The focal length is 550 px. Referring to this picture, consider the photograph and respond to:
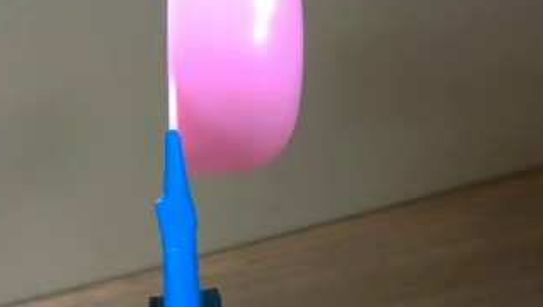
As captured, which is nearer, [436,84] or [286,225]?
[436,84]

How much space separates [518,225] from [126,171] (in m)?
0.42

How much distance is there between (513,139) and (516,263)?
0.13 metres

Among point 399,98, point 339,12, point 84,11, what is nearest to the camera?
point 84,11

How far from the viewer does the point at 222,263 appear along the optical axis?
594mm

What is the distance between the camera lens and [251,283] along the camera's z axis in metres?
0.57

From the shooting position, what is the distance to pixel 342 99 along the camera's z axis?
1.683 ft

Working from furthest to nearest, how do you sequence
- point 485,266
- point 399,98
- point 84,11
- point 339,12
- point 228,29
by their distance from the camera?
point 485,266 → point 399,98 → point 339,12 → point 84,11 → point 228,29

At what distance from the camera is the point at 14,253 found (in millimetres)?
508

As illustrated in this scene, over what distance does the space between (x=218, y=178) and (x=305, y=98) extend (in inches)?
4.44

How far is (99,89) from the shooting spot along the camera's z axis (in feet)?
1.38

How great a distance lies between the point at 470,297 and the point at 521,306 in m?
0.04

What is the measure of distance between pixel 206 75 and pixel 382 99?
0.41 m

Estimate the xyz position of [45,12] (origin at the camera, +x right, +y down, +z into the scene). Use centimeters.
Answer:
(-15.7, -9.8, 36.5)

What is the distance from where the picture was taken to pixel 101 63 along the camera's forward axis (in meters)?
0.41

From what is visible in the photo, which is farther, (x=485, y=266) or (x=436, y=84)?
(x=485, y=266)

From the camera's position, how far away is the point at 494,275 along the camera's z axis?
1.904 feet

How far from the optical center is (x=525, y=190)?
2.163ft

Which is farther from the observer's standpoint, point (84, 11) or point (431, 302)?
point (431, 302)

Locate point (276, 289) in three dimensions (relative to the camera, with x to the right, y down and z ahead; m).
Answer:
(0.003, 0.138, 0.571)

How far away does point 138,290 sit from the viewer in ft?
1.87

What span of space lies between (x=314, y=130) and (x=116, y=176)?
18.7 centimetres

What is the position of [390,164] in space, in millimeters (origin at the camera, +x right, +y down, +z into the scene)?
(121, 11, 595)
